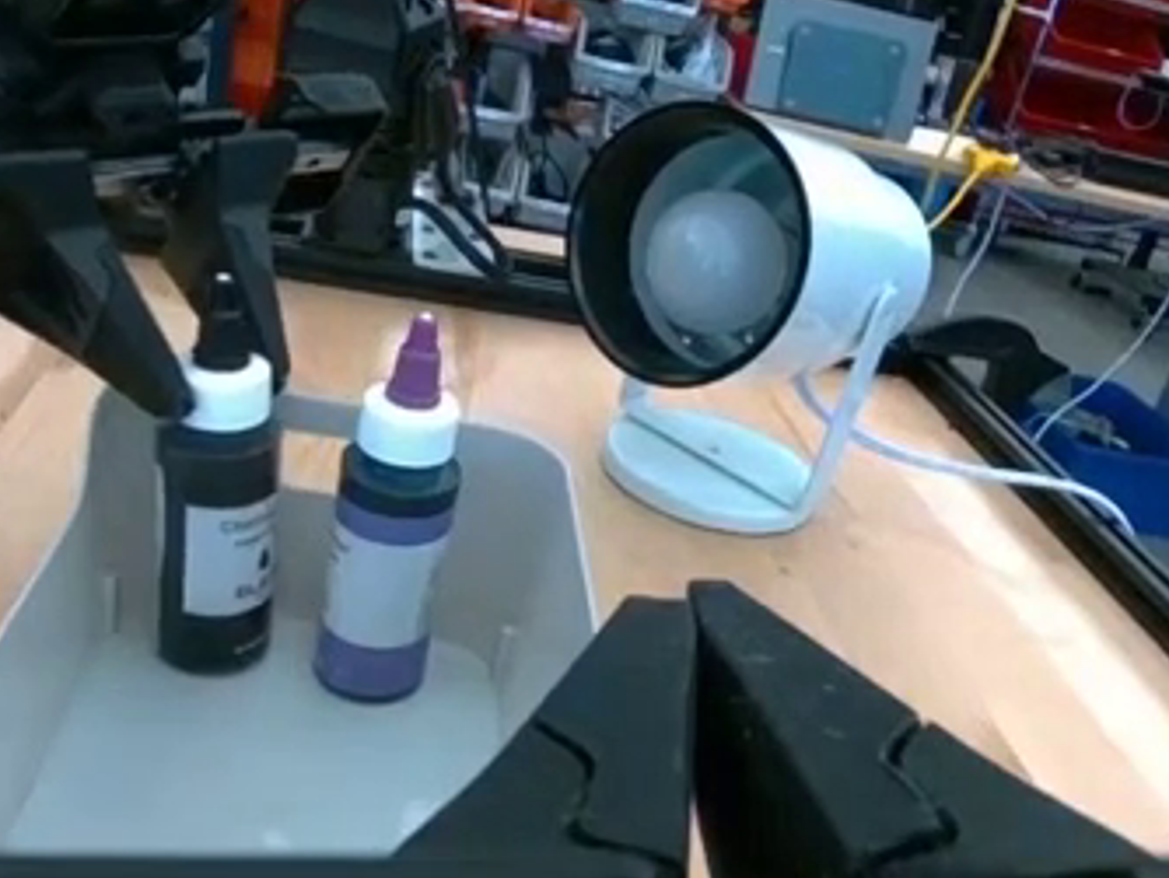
In the camera image, is it false that the bottle at [397, 477] isn't on the lamp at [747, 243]'s right? -> no
If the bottle at [397, 477] and the lamp traded places, would the bottle at [397, 477] end up to the right or left of the lamp? -> right
Suppose a depth sensor read the bottle at [397, 477] as exactly as far away as the lamp, and the reading for the lamp was accurate. Was the reading for the bottle at [397, 477] too low or too high? -> too high
To get the bottle at [397, 477] sharp after focusing on the lamp, would the focus have to move farther out? -> no
